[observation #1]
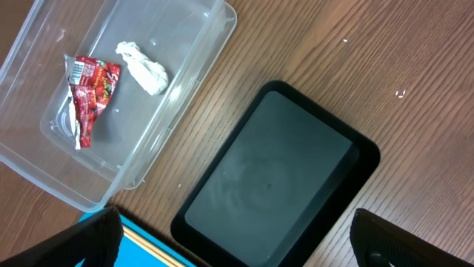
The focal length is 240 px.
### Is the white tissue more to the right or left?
left

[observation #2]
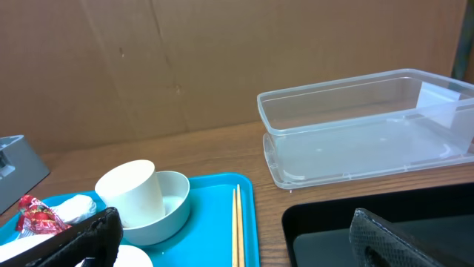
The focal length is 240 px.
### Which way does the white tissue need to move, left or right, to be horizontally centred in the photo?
right

